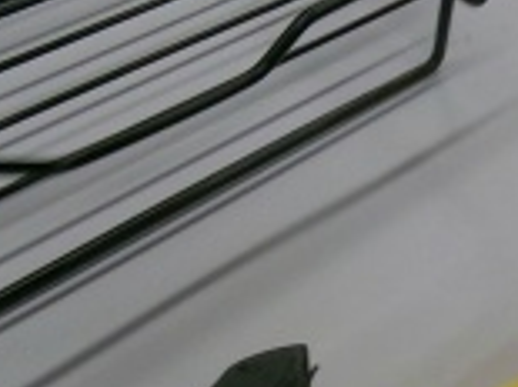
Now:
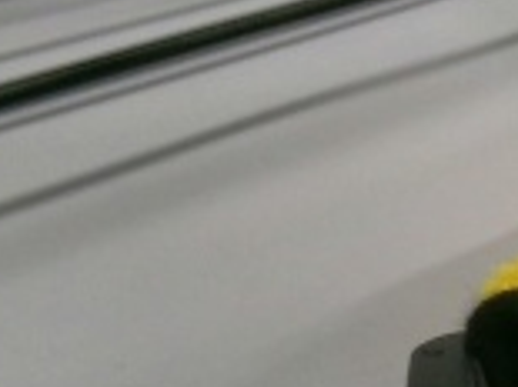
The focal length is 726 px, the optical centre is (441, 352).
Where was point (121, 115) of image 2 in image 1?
[85, 304]
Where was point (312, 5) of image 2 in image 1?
[230, 169]
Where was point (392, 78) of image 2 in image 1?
[305, 226]
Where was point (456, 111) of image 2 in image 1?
[361, 247]
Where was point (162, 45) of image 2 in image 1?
[109, 233]
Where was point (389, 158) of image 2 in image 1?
[309, 302]
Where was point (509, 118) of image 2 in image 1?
[407, 244]
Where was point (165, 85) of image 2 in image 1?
[117, 270]
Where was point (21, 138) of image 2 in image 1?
[8, 341]
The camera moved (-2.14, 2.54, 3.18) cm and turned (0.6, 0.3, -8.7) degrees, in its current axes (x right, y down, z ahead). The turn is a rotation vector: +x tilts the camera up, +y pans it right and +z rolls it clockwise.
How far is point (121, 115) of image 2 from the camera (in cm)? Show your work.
Same point in image 1: (85, 304)
Lens distortion: small
Corrected for the turn = (85, 304) rotated by (-0.6, -0.3, 8.7) degrees = (91, 258)
Disparity in y = 258 - 115 = 143 px
Pixels from centre = 258 - 352 = -94 px
Depth = (focal length * move down - pixels from centre * move ahead) / disparity = (726 * 2.54 - (-94) * 3.18) / 143 = (1844.04 - (-298.92)) / 143 = 2142.96 / 143 = 15.0 cm
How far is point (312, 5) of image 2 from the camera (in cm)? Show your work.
Same point in image 1: (230, 169)
Lens distortion: small
Corrected for the turn = (230, 169) rotated by (-0.6, -0.3, 8.7) degrees = (256, 147)
Disparity in y = 147 - 5 = 142 px
Pixels from centre = 147 - 352 = -205 px
Depth = (focal length * move down - pixels from centre * move ahead) / disparity = (726 * 2.54 - (-205) * 3.18) / 142 = (1844.04 - (-651.9)) / 142 = 2495.94 / 142 = 17.6 cm
